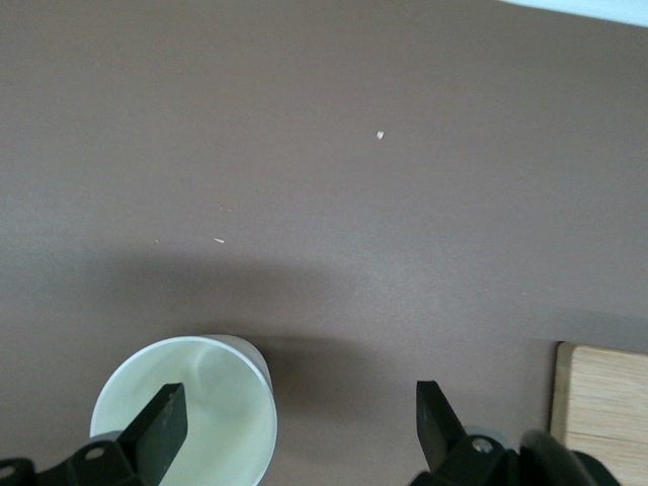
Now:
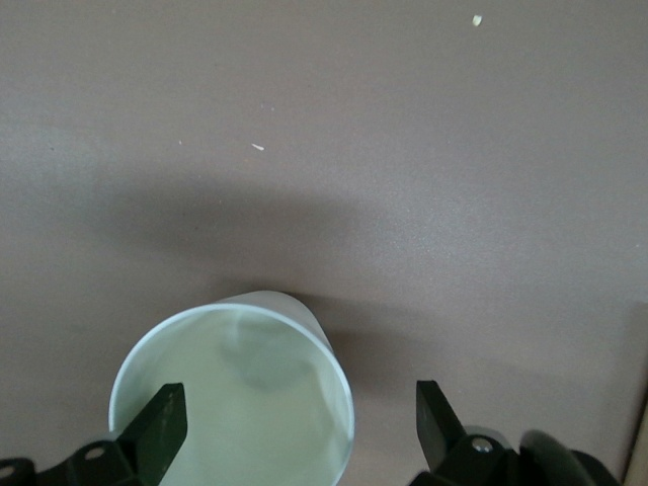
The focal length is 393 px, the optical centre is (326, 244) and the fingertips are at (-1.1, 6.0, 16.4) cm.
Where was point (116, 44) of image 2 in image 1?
[105, 170]
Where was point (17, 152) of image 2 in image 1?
[23, 259]
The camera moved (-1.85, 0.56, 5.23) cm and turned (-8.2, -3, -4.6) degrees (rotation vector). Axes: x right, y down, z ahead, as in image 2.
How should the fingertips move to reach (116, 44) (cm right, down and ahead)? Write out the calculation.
Same point in image 1: (105, 170)
Lens distortion: small
Corrected for the turn = (105, 170) rotated by (8.2, 3, 4.6) degrees = (132, 95)
Shift in y = 95 - 44 = 51 px
Pixels from centre = 95 - 244 = -149 px
Depth = (focal length * move down - pixels from centre * move ahead) / shift = (393 * 0.56 - (-149) * 5.23) / 51 = (220.08 - (-779.27)) / 51 = 999.35 / 51 = 19.6 cm
Right of the camera ≈ -10.6 cm
Down from the camera ≈ -10.1 cm
From the fingertips = (right, down, depth) - fingertips = (-10.6, -10.1, 19.6) - (-1.1, 6.0, 16.4) = (-9.5, -16.1, 3.2) cm
Would closing now pinch that exact spot? no
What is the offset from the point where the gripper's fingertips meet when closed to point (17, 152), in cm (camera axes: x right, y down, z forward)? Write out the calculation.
Same point in image 1: (23, 259)
Lens distortion: small
Corrected for the turn = (23, 259) rotated by (8.2, 3, 4.6) degrees = (54, 180)
Shift in x = 54 - 17 = 37 px
Pixels from centre = 54 - 326 = -272 px
Depth = (focal length * move right - pixels from centre * move ahead) / shift = (393 * (-1.85) - (-272) * 5.23) / 37 = (-727.05 - (-1422.56)) / 37 = 695.51 / 37 = 18.8 cm
Right of the camera ≈ -15.0 cm
Down from the camera ≈ -4.4 cm
From the fingertips = (right, down, depth) - fingertips = (-15.0, -4.4, 18.8) - (-1.1, 6.0, 16.4) = (-13.9, -10.4, 2.4) cm
Would closing now pinch that exact spot? no
